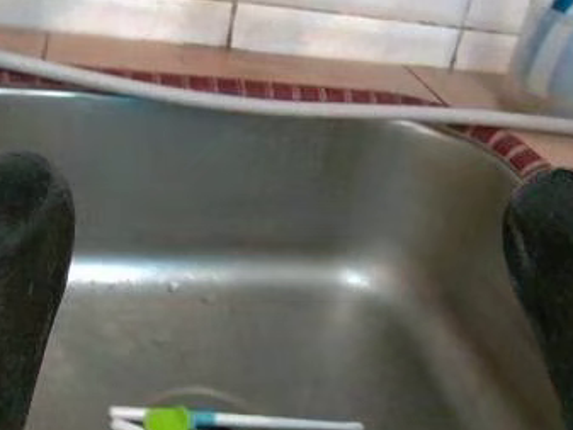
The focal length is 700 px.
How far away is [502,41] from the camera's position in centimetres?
58.6

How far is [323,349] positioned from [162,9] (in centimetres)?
27.7

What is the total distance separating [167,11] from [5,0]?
11.6 cm

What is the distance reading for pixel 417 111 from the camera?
1.572ft

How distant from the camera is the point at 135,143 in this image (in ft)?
1.472

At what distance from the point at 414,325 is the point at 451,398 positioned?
2.49 inches

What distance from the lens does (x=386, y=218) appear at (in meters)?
0.521

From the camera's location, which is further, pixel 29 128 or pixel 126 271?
pixel 126 271

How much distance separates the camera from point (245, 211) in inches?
19.76

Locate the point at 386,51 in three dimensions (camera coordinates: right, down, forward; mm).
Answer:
(82, -136, 562)

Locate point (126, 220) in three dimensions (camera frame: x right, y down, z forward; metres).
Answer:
(-0.115, 0.003, 0.479)

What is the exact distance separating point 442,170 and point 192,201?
7.06 inches

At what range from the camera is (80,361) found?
43.9 cm

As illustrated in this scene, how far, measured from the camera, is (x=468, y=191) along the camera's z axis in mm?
481

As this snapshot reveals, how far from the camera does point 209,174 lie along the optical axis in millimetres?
477

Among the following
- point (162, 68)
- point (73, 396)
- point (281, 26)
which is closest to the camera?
point (73, 396)

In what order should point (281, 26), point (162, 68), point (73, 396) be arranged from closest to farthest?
point (73, 396) < point (162, 68) < point (281, 26)

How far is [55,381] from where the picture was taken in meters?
0.423

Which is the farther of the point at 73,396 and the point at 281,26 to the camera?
the point at 281,26

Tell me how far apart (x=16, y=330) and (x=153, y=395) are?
37.5 cm

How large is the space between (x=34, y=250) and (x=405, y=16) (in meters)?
0.515

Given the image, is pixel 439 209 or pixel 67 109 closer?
pixel 67 109

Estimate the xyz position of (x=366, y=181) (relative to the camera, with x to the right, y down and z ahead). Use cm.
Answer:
(5.7, -2.6, 50.7)
